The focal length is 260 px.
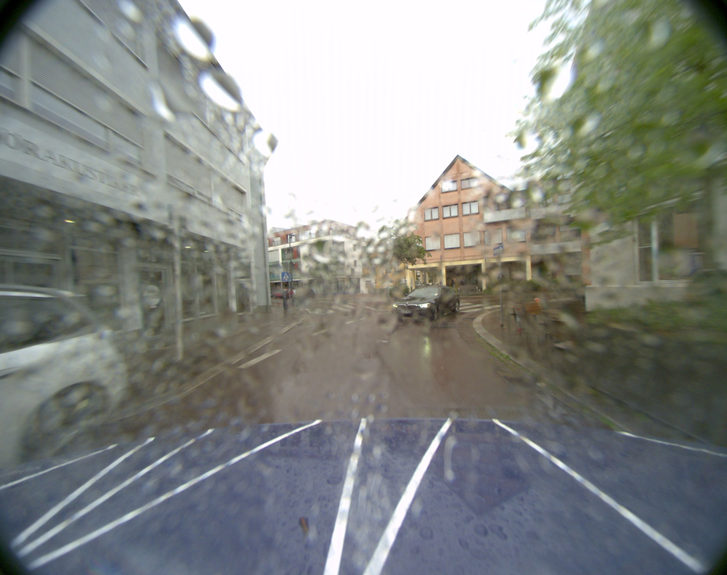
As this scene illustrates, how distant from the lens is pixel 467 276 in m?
32.4

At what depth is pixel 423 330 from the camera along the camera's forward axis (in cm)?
958

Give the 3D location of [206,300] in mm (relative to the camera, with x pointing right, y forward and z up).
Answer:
(-7184, 11608, -445)

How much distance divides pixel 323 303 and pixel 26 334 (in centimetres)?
2333

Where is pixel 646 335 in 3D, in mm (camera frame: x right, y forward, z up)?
(3055, 2767, -484)

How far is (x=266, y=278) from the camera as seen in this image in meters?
18.6

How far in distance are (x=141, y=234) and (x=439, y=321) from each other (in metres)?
10.6

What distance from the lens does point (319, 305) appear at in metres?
23.5

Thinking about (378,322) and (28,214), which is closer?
(28,214)

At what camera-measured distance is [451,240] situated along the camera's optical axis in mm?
27516

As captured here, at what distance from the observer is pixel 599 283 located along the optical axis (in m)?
7.93

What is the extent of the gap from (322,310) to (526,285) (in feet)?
62.3

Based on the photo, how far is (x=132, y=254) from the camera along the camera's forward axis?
6.95m

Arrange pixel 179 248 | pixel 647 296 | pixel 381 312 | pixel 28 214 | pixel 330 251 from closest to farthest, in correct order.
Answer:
pixel 28 214 < pixel 647 296 < pixel 179 248 < pixel 381 312 < pixel 330 251

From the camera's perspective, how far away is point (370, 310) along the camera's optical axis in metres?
16.7

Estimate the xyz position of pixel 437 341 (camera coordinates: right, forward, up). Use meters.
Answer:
(2.12, 7.44, -1.49)

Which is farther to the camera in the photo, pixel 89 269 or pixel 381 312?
pixel 381 312

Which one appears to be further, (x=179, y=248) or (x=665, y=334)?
(x=179, y=248)

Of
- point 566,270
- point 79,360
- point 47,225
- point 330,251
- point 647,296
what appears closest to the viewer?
point 79,360

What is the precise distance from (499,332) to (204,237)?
10.1 m

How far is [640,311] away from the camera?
660 cm

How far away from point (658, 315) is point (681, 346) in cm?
42

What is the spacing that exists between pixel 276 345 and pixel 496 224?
83.1ft
